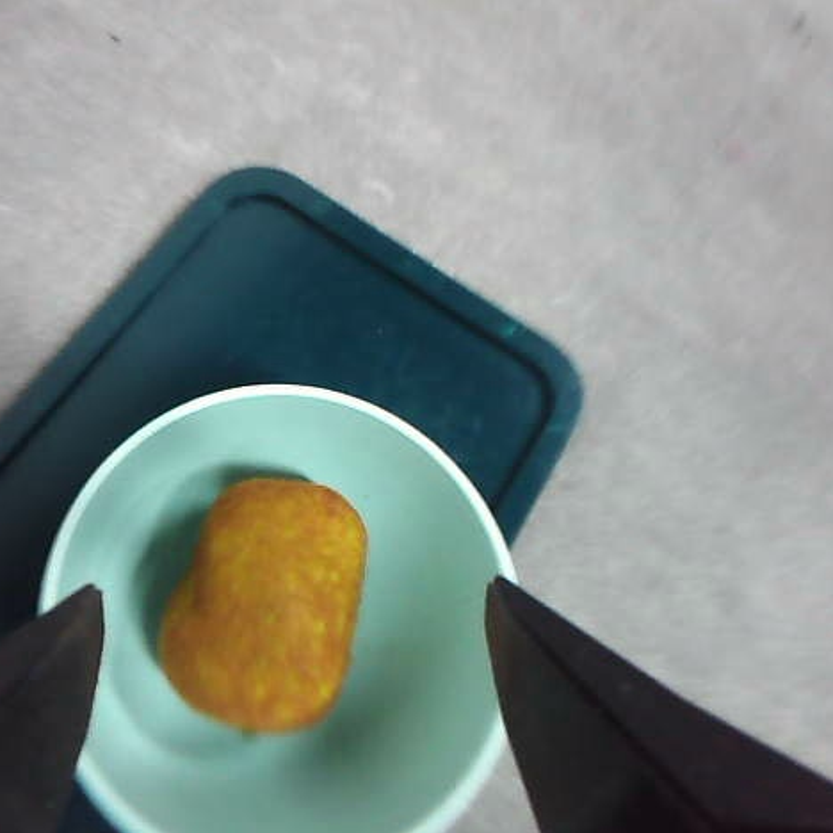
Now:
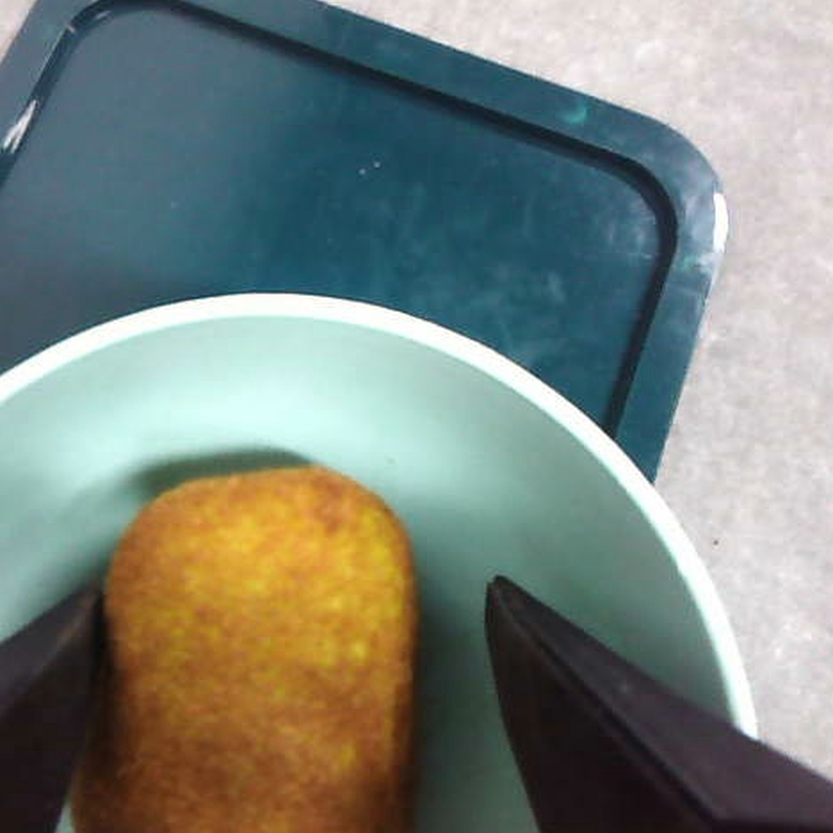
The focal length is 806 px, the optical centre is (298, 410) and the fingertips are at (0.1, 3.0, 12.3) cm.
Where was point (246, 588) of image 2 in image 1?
[284, 533]
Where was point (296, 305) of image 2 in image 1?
[333, 396]
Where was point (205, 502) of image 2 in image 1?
[267, 488]
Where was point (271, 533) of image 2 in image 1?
[300, 509]
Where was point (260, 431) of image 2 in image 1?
[298, 462]
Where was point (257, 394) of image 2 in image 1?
[304, 441]
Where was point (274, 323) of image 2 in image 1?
[321, 404]
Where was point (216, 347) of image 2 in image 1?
[282, 411]
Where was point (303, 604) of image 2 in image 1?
[311, 547]
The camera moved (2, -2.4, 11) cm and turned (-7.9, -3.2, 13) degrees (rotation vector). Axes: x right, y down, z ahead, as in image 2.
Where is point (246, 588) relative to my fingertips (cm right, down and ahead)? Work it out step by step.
Match in image 1: (284, 533)
Lens distortion: small
With the camera's turn undone = (284, 533) rotated by (7.9, 3.2, -13) degrees = (344, 417)
Disparity in y = 417 - 588 = -171 px
Pixels from centre = 417 - 410 = 7 px
Depth = (focal length · move down - pixels from centre · move ahead) / disparity = (806 · (-2.4) - 7 · 11) / (-171) = (-1934.4 - 77) / (-171) = -2011.4 / (-171) = 11.8 cm
Right of the camera = (x - centre x) · depth / focal length = (246 - 298) · 11.8 / 806 = -0.8 cm
Down from the camera = (y - centre y) · depth / focal length = (588 - 410) · 11.8 / 806 = 2.6 cm
Offset = (right, down, depth) - fingertips = (-0.8, 2.6, 11.8) - (0.1, 3.0, 12.3) = (-0.9, -0.4, -0.5) cm
Is that point where the fingertips would close? yes
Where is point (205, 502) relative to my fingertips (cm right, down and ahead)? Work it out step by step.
Match in image 1: (267, 488)
Lens distortion: small
With the camera's turn undone = (267, 488) rotated by (7.9, 3.2, -13) degrees = (317, 377)
Disparity in y = 377 - 502 = -125 px
Pixels from centre = 377 - 410 = -33 px
Depth = (focal length · move down - pixels from centre · move ahead) / disparity = (806 · (-2.4) - (-33) · 11) / (-125) = (-1934.4 - (-363)) / (-125) = -1571.4 / (-125) = 12.6 cm
Right of the camera = (x - centre x) · depth / focal length = (205 - 298) · 12.6 / 806 = -1.5 cm
Down from the camera = (y - centre y) · depth / focal length = (502 - 410) · 12.6 / 806 = 1.4 cm
Offset = (right, down, depth) - fingertips = (-1.5, 1.4, 12.6) - (0.1, 3.0, 12.3) = (-1.6, -1.6, 0.3) cm
Is that point where the fingertips would close? maybe
